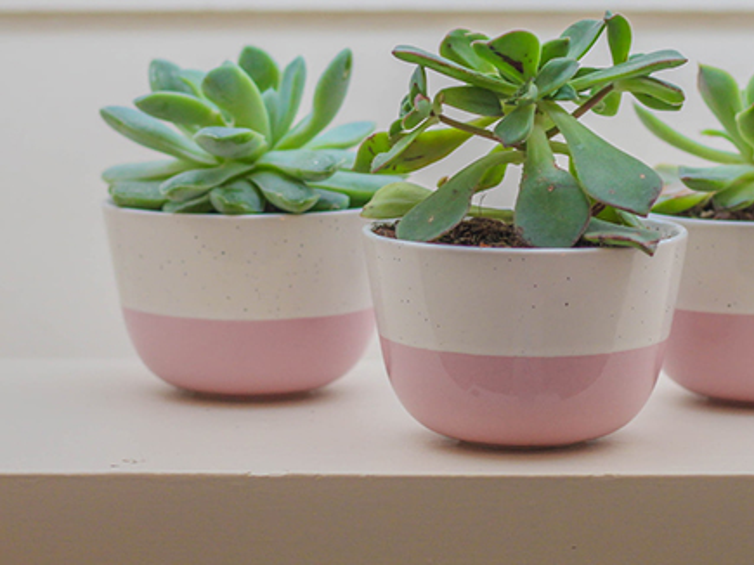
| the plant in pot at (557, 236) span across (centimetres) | 9.8 |
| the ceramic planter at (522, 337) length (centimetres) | 8.9 |
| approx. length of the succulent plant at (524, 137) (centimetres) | 10.1 |
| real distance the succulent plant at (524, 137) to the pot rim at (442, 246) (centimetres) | 4.2 |
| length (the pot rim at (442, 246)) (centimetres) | 10.4 |
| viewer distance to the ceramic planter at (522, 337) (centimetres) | 48.2 |
